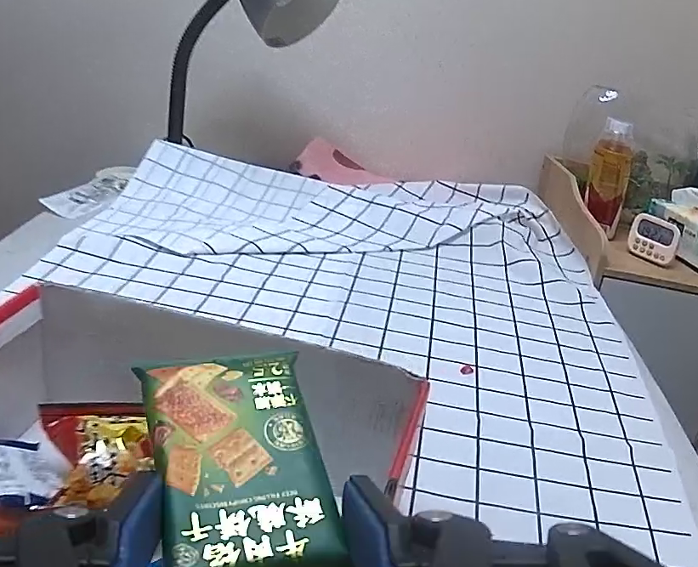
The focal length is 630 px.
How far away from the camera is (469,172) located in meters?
1.131

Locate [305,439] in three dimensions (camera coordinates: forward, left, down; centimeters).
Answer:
(15.4, 1.0, 3.9)

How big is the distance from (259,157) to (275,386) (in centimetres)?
101.5

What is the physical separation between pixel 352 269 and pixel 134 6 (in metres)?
0.660

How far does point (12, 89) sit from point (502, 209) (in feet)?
3.043

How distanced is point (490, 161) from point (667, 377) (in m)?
0.485

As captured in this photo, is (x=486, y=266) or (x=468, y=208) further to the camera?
(x=468, y=208)

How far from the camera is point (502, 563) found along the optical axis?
0.089 m

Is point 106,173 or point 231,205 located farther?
point 106,173

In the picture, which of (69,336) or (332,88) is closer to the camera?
(69,336)

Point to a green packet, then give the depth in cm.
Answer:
(239, 474), 14.2 cm

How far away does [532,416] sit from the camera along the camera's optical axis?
1.748 ft

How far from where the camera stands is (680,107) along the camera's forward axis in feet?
3.459

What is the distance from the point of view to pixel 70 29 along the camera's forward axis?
3.384 ft

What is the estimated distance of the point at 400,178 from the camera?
114.3 cm

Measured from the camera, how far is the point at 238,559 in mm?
126

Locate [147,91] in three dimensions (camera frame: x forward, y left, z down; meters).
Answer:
(1.081, 0.357, -0.357)

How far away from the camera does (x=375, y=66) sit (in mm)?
1065
